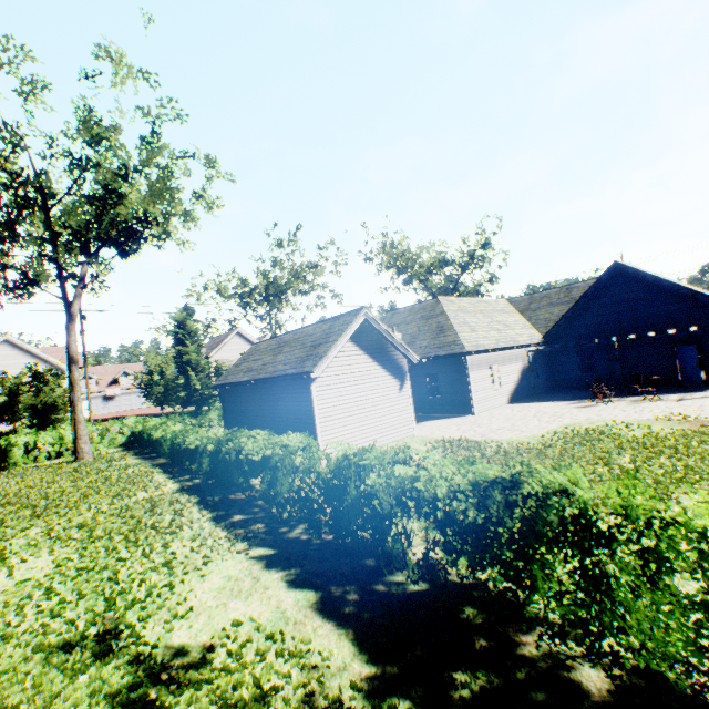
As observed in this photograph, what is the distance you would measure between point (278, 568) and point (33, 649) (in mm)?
3124

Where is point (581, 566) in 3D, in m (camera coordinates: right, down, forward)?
(2.15, 2.01, 3.36)

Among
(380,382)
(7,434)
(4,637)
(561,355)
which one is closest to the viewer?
(4,637)

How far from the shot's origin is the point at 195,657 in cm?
412

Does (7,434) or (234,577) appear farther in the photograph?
(7,434)

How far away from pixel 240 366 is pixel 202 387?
27839mm

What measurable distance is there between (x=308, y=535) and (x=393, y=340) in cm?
945

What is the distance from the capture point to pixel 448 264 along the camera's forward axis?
46.6 meters

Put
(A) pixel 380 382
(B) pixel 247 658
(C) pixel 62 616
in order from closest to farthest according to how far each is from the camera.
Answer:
(B) pixel 247 658 < (C) pixel 62 616 < (A) pixel 380 382

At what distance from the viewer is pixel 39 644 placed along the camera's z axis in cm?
428

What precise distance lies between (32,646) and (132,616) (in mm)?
1023

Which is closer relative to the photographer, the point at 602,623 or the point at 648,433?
the point at 602,623

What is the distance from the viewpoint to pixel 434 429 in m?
16.8

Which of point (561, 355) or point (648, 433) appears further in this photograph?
point (561, 355)

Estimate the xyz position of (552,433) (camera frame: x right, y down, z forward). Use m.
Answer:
(7.35, 2.94, 13.18)

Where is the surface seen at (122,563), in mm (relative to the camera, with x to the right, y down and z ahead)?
(-4207, 3785, 6426)

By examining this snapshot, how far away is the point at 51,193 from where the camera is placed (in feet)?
66.0

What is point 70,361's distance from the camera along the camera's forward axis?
21250 mm

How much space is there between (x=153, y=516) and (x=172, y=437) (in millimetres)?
8450

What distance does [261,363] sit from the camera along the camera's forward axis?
58.1 ft

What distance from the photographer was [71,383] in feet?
69.2

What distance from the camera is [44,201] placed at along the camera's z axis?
19.3m

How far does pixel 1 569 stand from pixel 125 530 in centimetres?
218
